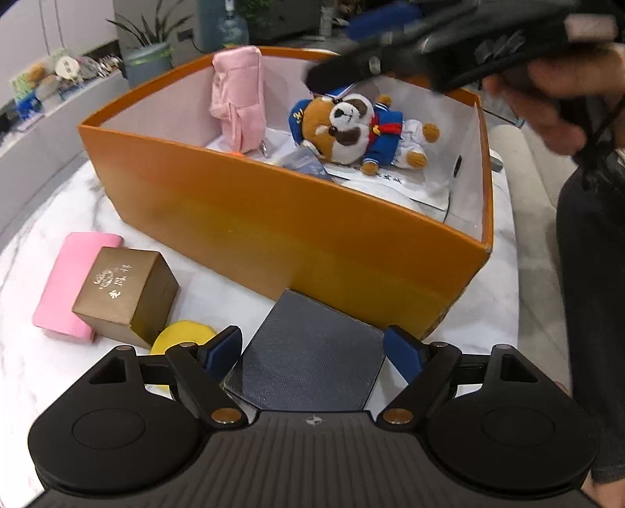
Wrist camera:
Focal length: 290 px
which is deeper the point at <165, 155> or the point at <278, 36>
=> the point at <278, 36>
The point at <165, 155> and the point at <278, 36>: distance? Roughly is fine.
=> roughly 288 centimeters
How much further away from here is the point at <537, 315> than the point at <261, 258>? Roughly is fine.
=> roughly 9 centimeters
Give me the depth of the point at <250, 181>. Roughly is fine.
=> roughly 11 centimeters
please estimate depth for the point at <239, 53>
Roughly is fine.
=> roughly 21 centimeters
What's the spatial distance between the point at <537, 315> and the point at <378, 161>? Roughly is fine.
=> roughly 24 centimeters
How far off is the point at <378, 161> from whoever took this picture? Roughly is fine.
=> roughly 24 centimeters
